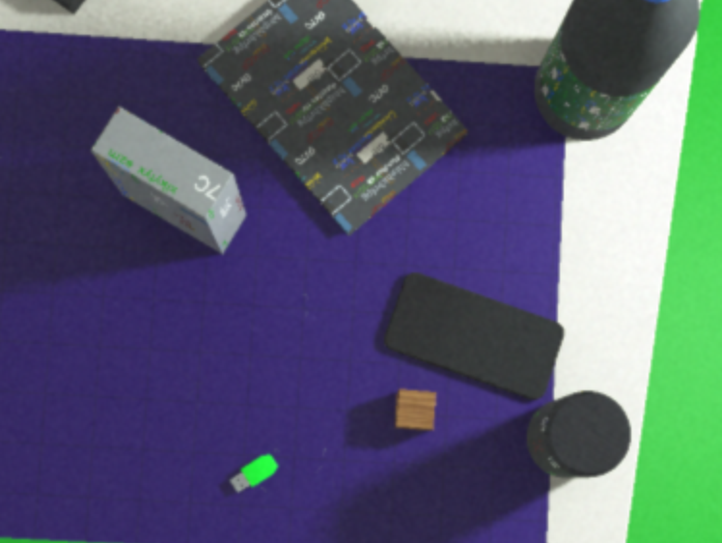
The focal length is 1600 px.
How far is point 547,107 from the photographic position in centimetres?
131.7

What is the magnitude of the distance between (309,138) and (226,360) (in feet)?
0.643

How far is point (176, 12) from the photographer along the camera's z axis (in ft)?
4.445

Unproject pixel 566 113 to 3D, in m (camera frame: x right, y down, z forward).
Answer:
(0.165, -0.127, 1.284)

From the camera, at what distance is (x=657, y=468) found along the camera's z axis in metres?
2.236

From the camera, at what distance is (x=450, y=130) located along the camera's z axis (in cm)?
133.3

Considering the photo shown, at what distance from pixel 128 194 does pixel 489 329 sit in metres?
0.314

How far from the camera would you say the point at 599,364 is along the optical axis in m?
1.322

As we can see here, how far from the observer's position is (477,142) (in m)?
1.345

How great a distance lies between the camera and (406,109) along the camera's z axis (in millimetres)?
1335

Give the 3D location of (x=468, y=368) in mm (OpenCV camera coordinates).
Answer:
(88, 80, 1312)

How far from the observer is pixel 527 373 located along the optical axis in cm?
131.2

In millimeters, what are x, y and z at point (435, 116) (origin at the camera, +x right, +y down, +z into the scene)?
(62, -129, 1335)

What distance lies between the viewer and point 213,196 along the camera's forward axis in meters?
1.155

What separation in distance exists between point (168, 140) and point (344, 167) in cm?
20.9
